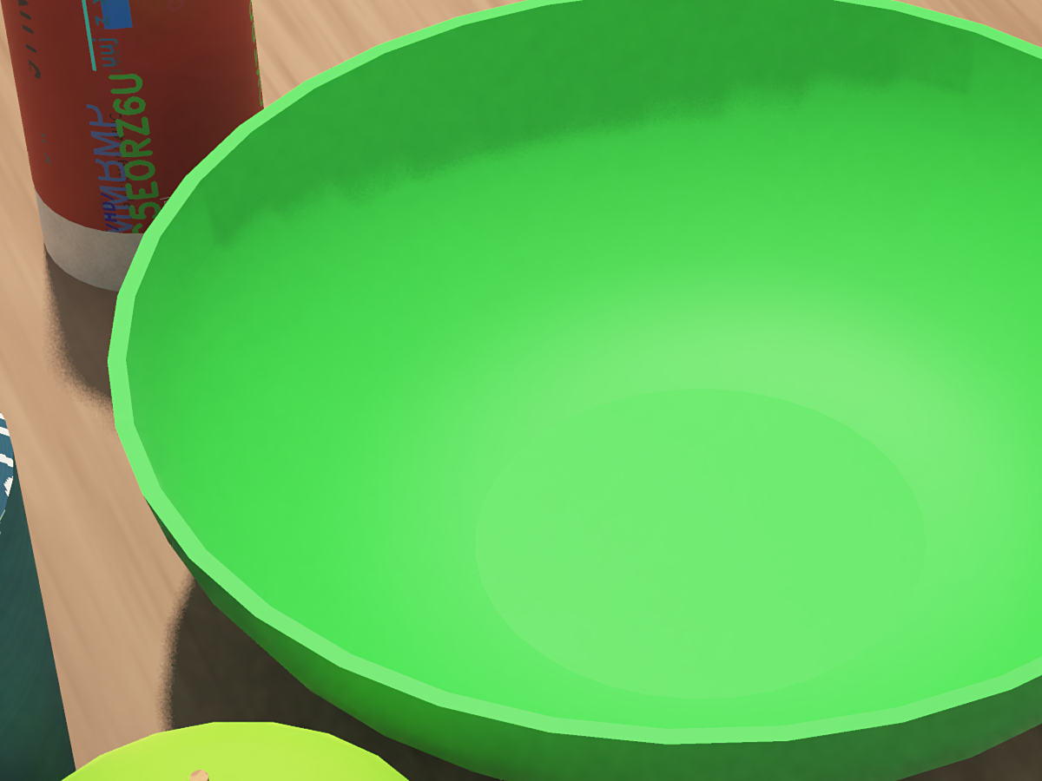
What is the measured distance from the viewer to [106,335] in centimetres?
61.4

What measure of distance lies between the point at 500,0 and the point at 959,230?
0.148 meters

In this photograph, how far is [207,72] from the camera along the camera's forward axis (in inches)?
23.49

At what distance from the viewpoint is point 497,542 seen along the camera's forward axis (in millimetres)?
559

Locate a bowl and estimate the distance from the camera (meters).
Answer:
(621, 388), 0.589 meters

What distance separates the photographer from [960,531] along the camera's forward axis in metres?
0.555

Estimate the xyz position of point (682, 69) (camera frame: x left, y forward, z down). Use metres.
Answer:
(-0.031, 0.603, -0.061)

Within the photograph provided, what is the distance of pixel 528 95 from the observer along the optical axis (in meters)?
0.600

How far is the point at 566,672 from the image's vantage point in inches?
21.04

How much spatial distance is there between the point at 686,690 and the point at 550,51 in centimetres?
13.5

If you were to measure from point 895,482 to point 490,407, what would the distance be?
76mm

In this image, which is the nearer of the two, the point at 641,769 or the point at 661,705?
the point at 641,769

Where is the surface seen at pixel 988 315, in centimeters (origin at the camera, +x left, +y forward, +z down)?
(-8.6, 58.2, -1.4)

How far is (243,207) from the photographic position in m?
0.569

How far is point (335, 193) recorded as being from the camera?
0.584 meters

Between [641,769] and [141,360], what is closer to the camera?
[641,769]

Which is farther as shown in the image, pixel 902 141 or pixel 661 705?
pixel 902 141

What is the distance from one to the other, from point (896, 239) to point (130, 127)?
0.478 ft
